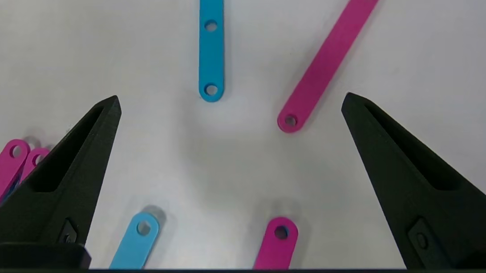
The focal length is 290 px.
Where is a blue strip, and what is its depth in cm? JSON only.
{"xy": [212, 25], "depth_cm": 22.4}
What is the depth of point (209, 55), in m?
0.213
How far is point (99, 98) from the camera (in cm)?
22.4
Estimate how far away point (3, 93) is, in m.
0.233
